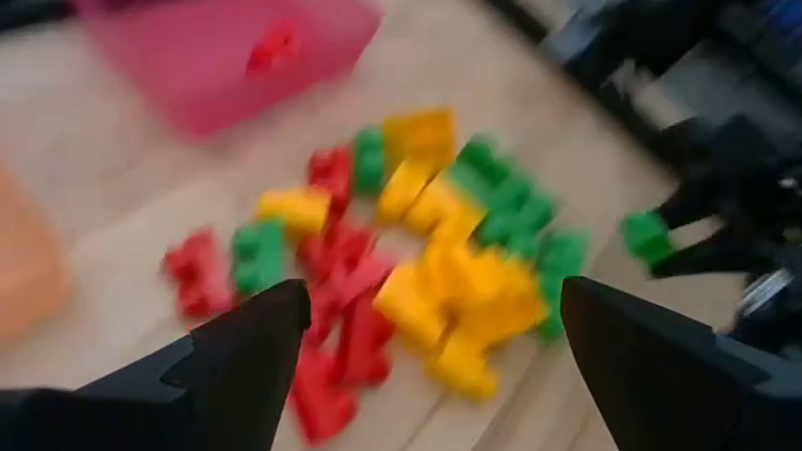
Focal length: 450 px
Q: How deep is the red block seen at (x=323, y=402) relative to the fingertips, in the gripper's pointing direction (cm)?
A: 15.3
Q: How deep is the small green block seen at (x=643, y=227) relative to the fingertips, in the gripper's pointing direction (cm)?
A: 25.6
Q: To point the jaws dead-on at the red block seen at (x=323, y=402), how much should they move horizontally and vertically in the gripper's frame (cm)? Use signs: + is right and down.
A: -5.5, 17.0
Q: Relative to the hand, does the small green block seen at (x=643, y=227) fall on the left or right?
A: right
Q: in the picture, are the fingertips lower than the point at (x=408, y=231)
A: yes
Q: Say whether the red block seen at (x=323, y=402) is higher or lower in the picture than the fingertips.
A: lower
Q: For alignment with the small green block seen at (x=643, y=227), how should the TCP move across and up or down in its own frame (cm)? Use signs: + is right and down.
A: 20.8, 7.6
